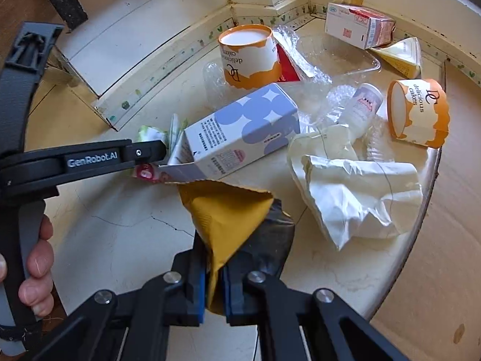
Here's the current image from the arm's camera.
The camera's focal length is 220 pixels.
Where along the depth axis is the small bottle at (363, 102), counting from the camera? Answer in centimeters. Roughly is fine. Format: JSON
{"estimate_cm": 14}
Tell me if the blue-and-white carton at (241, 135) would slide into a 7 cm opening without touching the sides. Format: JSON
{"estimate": true}
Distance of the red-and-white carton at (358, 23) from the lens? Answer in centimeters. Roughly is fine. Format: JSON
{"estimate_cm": 15}
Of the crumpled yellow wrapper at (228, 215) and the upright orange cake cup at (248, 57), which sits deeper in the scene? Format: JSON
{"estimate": "upright orange cake cup"}
